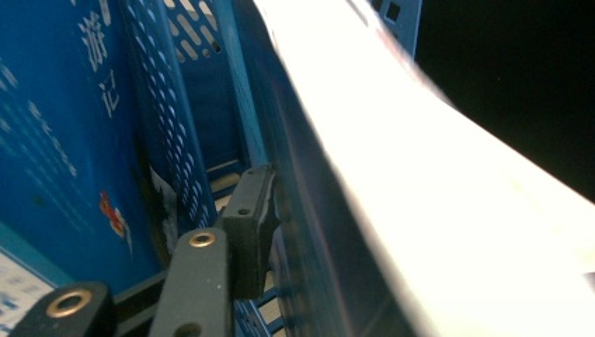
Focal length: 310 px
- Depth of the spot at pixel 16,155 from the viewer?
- about 3.1 inches
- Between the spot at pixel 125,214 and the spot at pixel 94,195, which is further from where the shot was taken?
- the spot at pixel 125,214
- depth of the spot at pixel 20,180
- about 3.1 inches
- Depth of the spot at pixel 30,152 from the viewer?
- about 3.4 inches
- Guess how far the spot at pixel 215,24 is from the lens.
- about 9.4 inches
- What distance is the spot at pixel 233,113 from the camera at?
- about 12.2 inches
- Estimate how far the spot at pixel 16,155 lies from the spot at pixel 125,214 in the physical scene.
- about 3.5 inches
